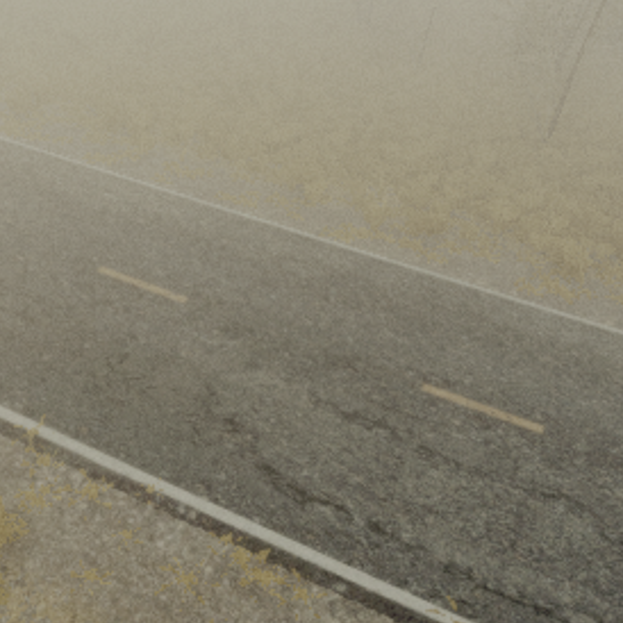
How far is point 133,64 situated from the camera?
21.9 meters

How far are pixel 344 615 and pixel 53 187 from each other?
1049 centimetres

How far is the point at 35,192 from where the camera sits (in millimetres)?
14437

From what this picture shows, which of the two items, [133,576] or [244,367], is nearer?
[133,576]

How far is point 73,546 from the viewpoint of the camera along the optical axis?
8426mm

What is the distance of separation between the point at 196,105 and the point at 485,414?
12297 millimetres

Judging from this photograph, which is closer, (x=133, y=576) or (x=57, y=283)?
(x=133, y=576)

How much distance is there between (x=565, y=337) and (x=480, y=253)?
9.72ft

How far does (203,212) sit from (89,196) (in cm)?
243

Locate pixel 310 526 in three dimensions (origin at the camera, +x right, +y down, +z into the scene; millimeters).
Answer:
(-84, 2646, 9222)

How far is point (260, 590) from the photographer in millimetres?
8542

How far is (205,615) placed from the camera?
8.15m

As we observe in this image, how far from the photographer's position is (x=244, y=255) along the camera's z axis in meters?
13.9

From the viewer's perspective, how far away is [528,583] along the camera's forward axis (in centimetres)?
923

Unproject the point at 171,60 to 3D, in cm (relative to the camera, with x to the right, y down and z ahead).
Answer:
(-459, -813, 2280)

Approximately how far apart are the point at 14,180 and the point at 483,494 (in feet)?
36.0

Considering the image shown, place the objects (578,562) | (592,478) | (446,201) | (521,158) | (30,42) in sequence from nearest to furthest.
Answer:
1. (578,562)
2. (592,478)
3. (446,201)
4. (521,158)
5. (30,42)

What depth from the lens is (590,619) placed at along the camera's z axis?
9017 mm

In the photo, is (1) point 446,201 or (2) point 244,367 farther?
(1) point 446,201

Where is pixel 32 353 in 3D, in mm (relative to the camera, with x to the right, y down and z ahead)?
(-4287, 633, 10595)

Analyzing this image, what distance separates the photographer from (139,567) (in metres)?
8.42

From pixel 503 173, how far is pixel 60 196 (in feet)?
38.1

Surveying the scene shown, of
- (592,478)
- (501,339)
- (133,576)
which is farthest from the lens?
(501,339)
